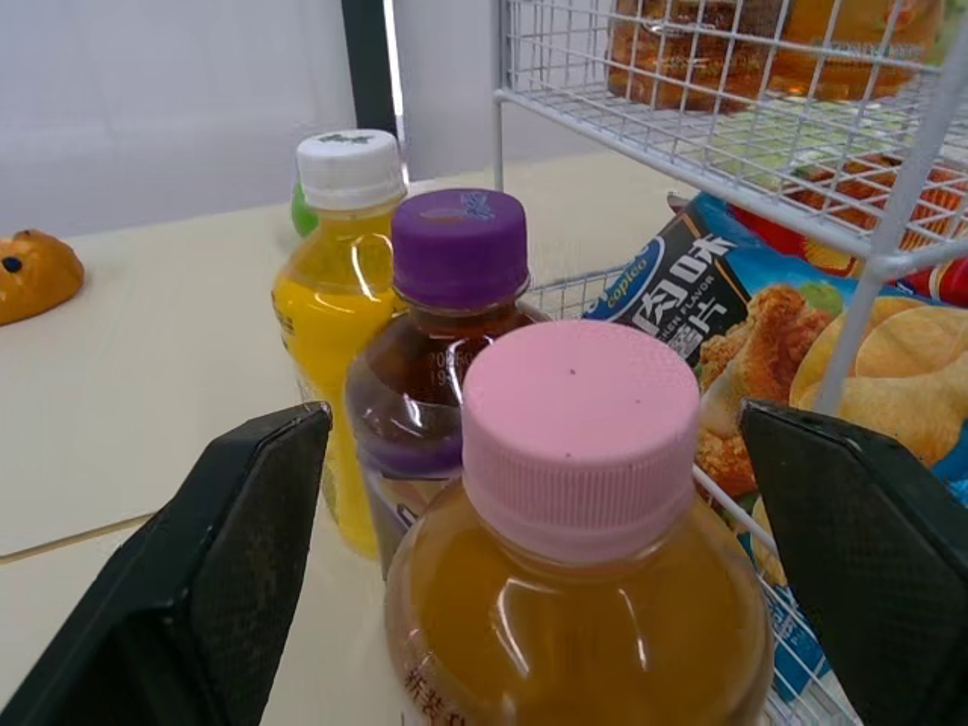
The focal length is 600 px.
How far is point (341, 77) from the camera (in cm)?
66.3
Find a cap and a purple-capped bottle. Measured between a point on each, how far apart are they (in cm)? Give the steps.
Cap: pixel (583, 407), depth: about 6.9 cm
Purple-capped bottle: pixel (462, 279), depth: about 12.2 cm
Offset in the image plane: about 2.7 cm
Depth offset = 12.2 - 6.9 = 5.3 cm
Distance = sqrt(offset in the image plane^2 + depth offset^2) = sqrt(2.7^2 + 5.3^2) = 5.9 cm
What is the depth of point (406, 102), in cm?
70.4
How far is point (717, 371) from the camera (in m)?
0.203
